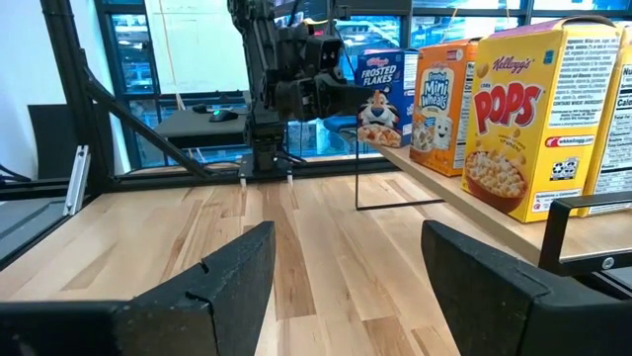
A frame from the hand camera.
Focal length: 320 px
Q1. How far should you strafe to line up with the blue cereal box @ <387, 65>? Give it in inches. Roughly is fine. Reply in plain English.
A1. To be in line with the blue cereal box @ <387, 65>, the fingertips should slide 3in right.

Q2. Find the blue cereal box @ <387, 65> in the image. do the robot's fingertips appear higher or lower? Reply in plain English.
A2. In the image, the robot's fingertips appear lower than the blue cereal box @ <387, 65>.

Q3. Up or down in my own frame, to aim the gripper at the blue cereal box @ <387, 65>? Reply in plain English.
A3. To aim directly at the blue cereal box @ <387, 65>, the end effector must shift, in its own frame, up.

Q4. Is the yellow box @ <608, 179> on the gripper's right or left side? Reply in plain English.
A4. In this image, the yellow box @ <608, 179> sits on the gripper's right.

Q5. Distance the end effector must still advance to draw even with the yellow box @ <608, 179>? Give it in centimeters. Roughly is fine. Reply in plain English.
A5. The yellow box @ <608, 179> lies ahead of the gripper tips, along the gripper axis, by 9cm.

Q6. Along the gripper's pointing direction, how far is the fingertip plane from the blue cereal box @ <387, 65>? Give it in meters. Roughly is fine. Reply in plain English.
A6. The approach-axis offset between the TCP and the blue cereal box @ <387, 65> is 0.35m.

